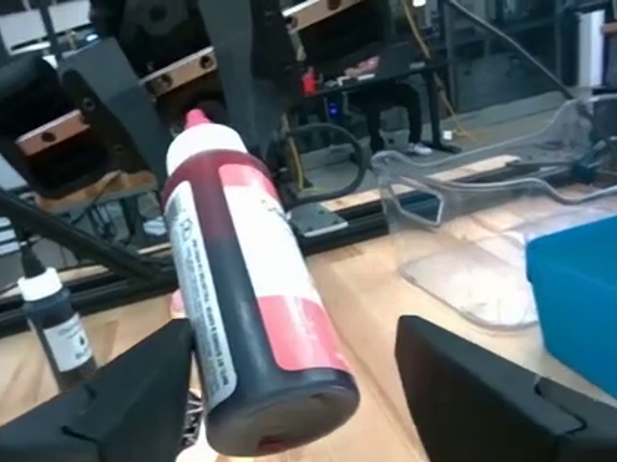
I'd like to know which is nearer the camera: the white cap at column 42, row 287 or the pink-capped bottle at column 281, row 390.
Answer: It's the pink-capped bottle.
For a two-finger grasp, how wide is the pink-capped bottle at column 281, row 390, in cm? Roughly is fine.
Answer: I'd say 3 cm.
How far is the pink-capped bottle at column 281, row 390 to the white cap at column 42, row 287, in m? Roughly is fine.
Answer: I get 0.30 m.
